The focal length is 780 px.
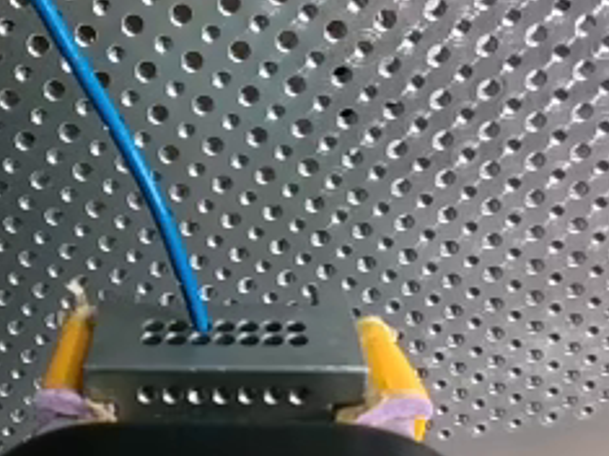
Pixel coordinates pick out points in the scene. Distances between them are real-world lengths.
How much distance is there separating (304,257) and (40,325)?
139 mm

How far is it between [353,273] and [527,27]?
137 millimetres

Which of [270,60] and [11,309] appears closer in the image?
[270,60]

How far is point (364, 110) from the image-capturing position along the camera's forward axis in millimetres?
343

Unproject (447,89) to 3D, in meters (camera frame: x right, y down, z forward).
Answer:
(0.060, -0.059, 0.343)

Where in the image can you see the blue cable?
(102, 107)

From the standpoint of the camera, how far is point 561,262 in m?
0.402

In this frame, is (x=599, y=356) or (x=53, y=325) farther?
(x=599, y=356)

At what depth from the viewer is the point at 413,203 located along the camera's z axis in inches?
14.67

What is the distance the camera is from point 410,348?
42.6 cm

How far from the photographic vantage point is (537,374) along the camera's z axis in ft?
1.456

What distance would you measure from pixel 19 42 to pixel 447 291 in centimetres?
23.7

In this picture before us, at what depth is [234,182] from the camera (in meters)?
0.355

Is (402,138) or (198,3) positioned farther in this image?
(402,138)

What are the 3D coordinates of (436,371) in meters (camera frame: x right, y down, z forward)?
(0.071, 0.078, 0.435)

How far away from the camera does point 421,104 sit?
0.345 metres

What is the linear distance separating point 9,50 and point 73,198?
7.4 centimetres

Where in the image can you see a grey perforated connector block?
(221, 371)

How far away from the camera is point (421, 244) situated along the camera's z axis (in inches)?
15.22
